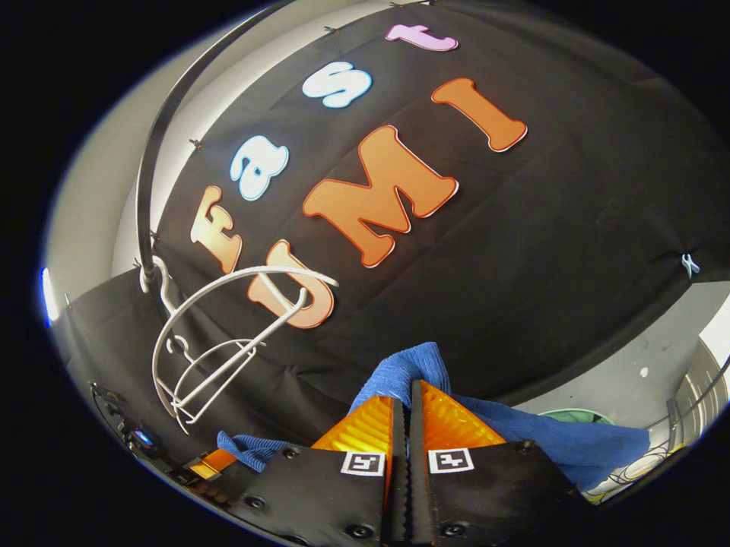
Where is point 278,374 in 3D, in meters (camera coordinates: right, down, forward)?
(-0.352, 0.440, 0.838)

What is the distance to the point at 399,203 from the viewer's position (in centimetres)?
66.7

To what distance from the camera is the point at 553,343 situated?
0.699 metres

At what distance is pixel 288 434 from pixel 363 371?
0.469 metres

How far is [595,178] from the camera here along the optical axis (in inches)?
17.65

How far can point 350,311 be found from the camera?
0.819 m

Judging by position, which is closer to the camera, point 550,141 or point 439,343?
point 550,141

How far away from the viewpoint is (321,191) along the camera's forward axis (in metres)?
0.716

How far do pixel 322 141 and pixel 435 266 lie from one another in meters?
0.575

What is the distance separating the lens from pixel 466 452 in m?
0.059

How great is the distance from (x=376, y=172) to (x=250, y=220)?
0.495m

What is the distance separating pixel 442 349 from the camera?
2.631 feet

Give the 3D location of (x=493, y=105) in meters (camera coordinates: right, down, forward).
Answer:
(0.351, -0.583, 0.483)

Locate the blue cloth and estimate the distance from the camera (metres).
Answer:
[407,372], 0.147 metres

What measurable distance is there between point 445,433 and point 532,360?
0.975 m

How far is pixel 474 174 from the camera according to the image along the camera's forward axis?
582 mm

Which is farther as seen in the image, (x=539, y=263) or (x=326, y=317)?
(x=326, y=317)

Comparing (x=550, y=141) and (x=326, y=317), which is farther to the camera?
(x=326, y=317)
